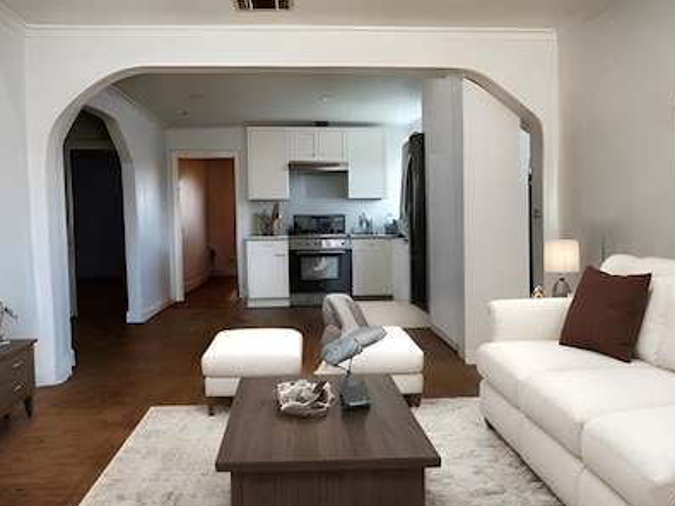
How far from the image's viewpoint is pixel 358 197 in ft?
27.0

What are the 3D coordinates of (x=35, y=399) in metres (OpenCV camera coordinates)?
(-2.03, 0.98, 3.79)

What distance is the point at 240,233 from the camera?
8.25 metres

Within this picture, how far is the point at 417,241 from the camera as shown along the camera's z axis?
20.2 feet

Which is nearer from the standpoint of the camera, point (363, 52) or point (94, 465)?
point (94, 465)

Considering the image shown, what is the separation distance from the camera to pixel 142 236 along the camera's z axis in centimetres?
673

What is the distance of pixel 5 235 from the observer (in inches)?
145

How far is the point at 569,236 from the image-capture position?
13.8 ft

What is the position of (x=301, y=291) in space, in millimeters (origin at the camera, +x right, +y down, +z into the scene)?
(-496, 523, 7777)

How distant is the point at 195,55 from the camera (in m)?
4.02

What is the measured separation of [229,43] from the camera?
4020 mm

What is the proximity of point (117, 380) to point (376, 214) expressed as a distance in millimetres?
5132

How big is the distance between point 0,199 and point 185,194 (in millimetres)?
5916

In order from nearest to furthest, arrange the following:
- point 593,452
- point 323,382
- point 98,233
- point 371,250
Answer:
point 593,452
point 323,382
point 371,250
point 98,233

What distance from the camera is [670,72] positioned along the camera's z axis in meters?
3.00

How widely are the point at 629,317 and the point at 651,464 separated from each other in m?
1.18

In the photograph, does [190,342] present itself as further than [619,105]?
Yes

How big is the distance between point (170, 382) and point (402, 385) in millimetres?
1781

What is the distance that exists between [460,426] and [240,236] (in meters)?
5.61

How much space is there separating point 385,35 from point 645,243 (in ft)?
7.30

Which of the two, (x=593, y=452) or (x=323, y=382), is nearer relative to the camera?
(x=593, y=452)

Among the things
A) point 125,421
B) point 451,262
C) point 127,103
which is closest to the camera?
point 125,421

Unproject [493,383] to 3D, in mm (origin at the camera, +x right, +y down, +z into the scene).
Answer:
(794, 668, 2936)
